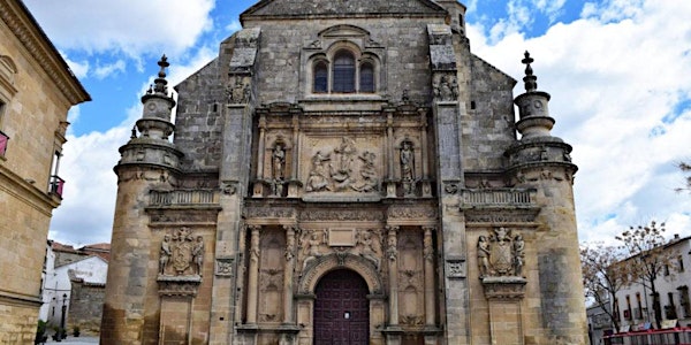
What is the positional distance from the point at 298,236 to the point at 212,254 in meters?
2.78

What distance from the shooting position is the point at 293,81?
20.8 m

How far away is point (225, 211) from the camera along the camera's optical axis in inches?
707

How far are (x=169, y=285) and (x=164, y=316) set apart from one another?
92 cm

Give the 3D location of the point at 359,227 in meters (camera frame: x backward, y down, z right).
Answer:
(-18.69, 1.78, 0.47)

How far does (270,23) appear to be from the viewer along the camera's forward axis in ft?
70.8

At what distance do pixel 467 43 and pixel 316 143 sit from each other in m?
6.81

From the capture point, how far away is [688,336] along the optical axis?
72.4 ft

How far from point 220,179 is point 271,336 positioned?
514 cm

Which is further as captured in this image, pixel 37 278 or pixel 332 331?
pixel 332 331

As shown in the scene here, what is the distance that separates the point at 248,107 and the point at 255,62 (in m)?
2.04

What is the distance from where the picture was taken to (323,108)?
20172mm

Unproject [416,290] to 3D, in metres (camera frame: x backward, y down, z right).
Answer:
(-18.03, 3.70, 2.22)

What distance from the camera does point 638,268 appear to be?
3228 centimetres

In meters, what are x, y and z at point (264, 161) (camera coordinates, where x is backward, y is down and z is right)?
(-19.64, -0.37, -2.77)

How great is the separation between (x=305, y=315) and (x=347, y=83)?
8455 millimetres

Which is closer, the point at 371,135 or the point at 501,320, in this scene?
the point at 501,320

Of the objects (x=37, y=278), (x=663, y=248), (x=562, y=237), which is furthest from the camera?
(x=663, y=248)

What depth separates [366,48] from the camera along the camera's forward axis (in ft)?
68.7

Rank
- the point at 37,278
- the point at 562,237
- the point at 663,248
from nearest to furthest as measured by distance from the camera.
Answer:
the point at 37,278
the point at 562,237
the point at 663,248

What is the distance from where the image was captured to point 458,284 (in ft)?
55.4

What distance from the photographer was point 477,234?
1769 cm

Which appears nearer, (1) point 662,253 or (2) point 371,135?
(2) point 371,135
